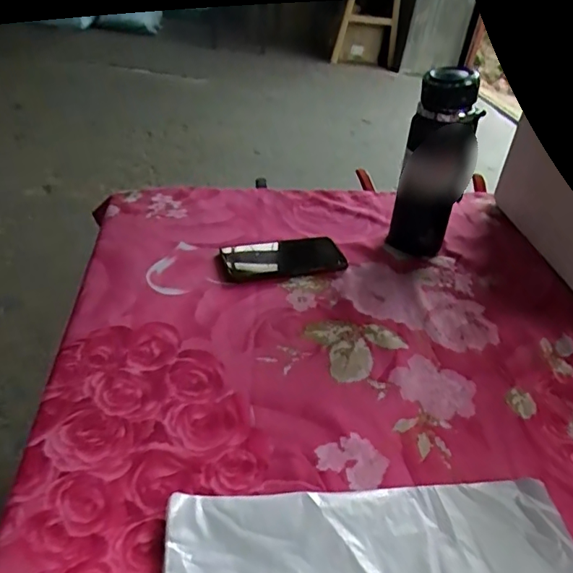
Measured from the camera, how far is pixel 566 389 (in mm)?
543

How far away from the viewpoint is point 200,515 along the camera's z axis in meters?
0.40

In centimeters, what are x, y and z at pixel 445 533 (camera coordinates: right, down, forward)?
(12.3, 19.2, 40.4)

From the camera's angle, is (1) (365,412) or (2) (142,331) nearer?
(1) (365,412)

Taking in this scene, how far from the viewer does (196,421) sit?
1.571ft

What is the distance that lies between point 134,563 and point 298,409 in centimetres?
19.0

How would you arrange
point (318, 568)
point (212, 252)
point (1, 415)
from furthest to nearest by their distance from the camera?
point (1, 415)
point (212, 252)
point (318, 568)

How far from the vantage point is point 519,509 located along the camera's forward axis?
42.1 centimetres

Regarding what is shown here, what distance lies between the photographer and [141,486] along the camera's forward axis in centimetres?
42.1

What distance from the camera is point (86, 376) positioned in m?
0.52

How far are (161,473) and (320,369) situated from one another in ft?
0.63

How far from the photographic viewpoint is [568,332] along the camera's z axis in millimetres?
611

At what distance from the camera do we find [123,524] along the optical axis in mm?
396

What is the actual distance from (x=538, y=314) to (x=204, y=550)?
0.47 m

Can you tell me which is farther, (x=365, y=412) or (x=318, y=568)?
(x=365, y=412)

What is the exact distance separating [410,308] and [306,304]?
4.96 inches

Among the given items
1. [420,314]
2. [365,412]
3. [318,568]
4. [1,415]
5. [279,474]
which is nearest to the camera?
[318,568]

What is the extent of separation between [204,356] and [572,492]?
1.181 feet

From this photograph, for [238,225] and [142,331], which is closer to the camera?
[142,331]

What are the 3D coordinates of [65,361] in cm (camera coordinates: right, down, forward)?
(-22.7, 7.7, 53.2)

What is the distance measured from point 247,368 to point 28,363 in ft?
3.47

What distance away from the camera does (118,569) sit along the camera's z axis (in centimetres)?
37.1

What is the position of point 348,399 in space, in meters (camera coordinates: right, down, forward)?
(0.061, 0.112, 0.514)
